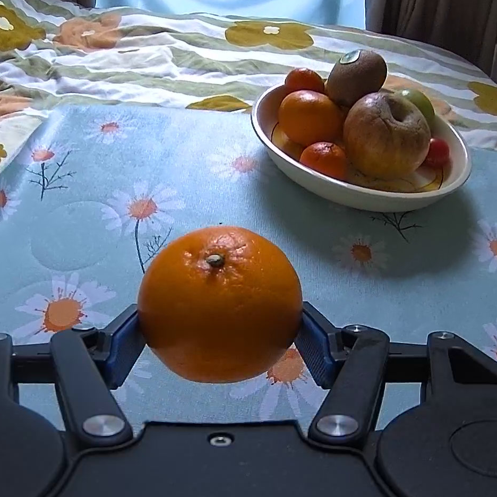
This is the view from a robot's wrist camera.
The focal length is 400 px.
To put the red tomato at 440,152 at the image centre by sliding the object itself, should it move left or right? left
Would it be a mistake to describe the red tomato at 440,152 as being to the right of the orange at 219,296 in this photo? no
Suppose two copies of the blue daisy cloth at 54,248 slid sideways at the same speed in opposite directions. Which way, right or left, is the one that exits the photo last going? right
